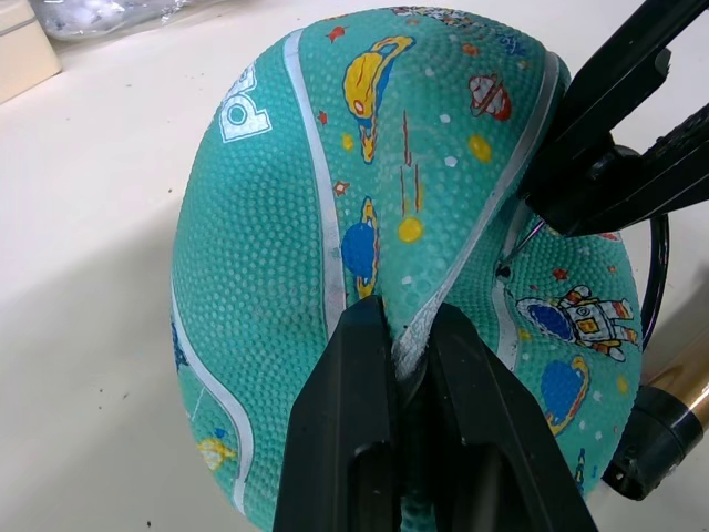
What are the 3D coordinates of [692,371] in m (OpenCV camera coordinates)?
(0.157, 0.050, 0.199)

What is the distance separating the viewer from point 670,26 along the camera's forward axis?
9.4 centimetres

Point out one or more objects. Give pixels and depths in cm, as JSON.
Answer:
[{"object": "ball", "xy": [332, 200], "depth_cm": 10.9}]

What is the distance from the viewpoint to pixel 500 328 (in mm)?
107

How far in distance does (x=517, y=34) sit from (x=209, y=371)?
118 millimetres

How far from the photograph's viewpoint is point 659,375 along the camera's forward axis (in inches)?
8.00

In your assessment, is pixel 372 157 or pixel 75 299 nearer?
pixel 372 157

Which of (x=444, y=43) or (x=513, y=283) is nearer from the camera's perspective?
(x=444, y=43)

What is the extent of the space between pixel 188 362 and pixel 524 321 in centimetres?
9.2

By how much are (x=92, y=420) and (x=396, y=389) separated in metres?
0.167

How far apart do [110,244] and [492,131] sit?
21.7 centimetres

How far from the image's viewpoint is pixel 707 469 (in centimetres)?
19.8

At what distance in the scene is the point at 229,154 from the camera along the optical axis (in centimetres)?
12.3

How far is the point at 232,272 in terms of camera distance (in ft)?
0.378

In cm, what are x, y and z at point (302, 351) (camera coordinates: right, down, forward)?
(-1.2, 2.1, 10.6)

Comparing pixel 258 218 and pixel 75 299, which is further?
pixel 75 299

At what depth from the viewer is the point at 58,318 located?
20.8 cm

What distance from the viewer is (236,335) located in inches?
4.45
